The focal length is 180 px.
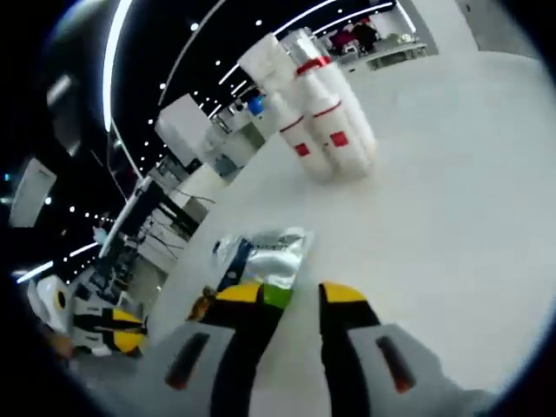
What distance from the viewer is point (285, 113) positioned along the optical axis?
16.4 cm

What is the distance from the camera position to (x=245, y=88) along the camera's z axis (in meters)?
4.560

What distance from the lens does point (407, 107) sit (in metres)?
0.224

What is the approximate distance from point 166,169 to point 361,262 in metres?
6.010

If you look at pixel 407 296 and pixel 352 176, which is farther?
pixel 352 176

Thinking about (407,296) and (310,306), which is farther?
(310,306)

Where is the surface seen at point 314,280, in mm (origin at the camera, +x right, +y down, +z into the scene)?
(19, 58, 128)

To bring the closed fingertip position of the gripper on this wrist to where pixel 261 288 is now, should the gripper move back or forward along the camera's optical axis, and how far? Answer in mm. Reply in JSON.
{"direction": "back", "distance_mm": 25}

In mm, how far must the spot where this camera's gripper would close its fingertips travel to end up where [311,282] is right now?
7

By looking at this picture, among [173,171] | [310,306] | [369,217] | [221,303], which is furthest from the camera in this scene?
[173,171]

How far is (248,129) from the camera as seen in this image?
11.769 feet

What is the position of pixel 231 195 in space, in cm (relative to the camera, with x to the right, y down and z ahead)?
(-13.3, -2.0, 40.5)

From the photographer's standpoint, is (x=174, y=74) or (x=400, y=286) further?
(x=174, y=74)

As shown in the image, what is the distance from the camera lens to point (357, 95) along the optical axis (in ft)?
1.394

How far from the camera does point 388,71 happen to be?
48.7 centimetres

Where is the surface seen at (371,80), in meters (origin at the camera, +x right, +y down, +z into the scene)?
(0.294, -0.441, 0.491)

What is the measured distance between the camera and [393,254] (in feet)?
0.341

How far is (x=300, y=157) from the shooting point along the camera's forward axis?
0.195 metres

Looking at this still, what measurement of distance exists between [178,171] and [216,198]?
3976 mm

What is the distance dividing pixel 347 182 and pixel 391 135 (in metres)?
0.097

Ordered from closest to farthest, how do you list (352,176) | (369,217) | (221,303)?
(221,303) → (369,217) → (352,176)

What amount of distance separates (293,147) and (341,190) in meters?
0.069

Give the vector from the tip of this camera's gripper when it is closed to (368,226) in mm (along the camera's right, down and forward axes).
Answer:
(52, -37, 6)

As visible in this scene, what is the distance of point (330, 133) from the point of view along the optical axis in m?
0.150

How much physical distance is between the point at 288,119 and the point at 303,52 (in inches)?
2.93

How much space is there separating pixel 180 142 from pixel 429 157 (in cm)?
482.3

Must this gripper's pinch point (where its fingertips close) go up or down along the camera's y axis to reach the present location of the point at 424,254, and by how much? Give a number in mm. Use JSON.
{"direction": "up", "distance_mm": 23}
